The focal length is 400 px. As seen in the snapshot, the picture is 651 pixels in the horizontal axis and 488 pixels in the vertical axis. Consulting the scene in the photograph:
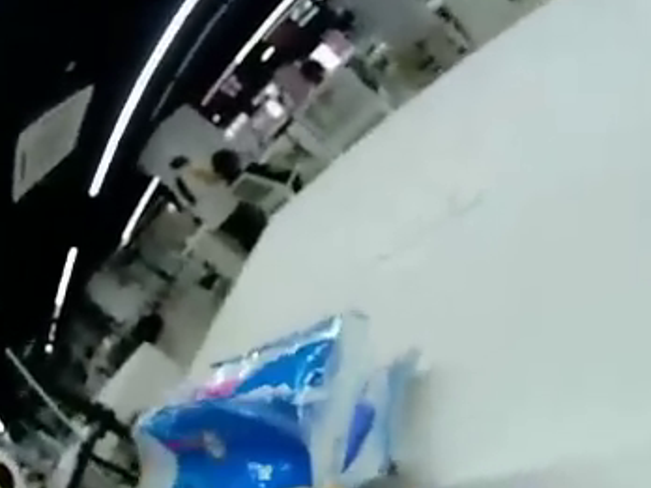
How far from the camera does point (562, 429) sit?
0.18 m

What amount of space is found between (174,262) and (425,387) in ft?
16.51

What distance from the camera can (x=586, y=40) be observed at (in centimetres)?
44.1

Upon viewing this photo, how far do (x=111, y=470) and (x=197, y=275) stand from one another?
3.51m

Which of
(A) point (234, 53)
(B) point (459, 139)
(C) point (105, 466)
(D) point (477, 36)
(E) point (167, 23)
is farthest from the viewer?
(A) point (234, 53)

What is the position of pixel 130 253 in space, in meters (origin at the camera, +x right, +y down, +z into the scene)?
(-2.579, 0.064, 4.793)

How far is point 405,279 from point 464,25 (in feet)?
9.32

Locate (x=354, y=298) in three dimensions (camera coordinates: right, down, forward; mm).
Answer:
(36, 66, 481)

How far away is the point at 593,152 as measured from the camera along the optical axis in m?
0.30

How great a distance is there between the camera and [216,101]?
137.74 inches

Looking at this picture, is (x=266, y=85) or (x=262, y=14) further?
(x=262, y=14)

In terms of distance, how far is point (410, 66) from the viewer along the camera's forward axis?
8.508ft

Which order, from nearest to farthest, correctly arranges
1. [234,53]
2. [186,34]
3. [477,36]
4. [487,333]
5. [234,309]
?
[487,333]
[234,309]
[477,36]
[186,34]
[234,53]

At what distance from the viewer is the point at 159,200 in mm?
4889

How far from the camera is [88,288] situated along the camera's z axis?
4.63 meters

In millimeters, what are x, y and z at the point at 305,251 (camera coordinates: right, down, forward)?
(-37, 14, 761)

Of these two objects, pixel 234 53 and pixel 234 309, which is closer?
pixel 234 309

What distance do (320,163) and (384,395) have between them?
324.2cm

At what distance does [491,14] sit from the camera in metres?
2.40

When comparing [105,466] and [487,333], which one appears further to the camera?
[105,466]

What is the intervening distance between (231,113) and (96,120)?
63.97 inches

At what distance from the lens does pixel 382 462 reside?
234mm

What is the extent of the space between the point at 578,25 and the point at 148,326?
5215 millimetres
